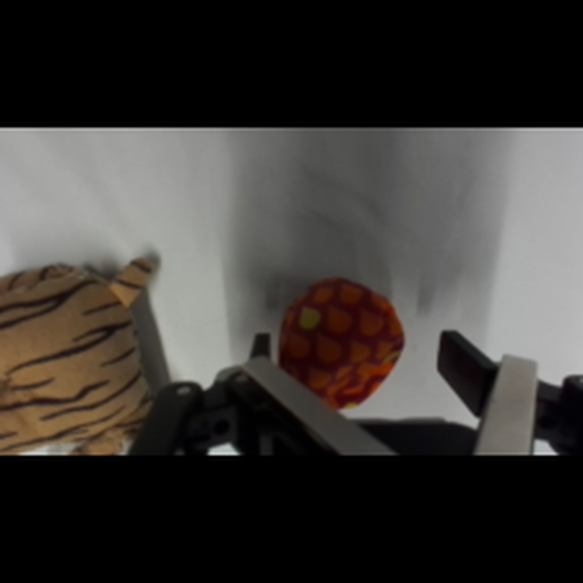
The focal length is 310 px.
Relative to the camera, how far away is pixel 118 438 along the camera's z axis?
0.489 ft

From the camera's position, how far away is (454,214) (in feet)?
0.539

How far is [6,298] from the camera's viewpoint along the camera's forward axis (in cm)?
12.3

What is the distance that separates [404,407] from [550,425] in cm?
9.8

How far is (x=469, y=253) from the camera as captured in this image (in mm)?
170

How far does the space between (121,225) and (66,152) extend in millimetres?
41

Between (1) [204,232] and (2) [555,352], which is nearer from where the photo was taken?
(1) [204,232]

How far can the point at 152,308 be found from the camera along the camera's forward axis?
176 millimetres

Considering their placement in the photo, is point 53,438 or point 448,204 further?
point 448,204

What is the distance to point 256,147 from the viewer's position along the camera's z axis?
0.508ft

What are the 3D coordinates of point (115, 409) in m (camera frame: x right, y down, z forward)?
(-0.082, 0.053, 0.145)

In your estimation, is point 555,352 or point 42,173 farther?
point 555,352

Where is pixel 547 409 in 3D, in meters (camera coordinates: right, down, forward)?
(0.082, 0.037, 0.101)

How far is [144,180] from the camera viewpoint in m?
0.158

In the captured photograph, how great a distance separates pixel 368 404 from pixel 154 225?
0.527 feet

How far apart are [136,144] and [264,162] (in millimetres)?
63

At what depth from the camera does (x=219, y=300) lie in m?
0.175

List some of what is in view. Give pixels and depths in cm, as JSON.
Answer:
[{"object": "tiger-striped soft toy", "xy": [66, 352], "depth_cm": 13.0}, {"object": "red ball", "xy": [342, 342], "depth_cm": 12.9}]
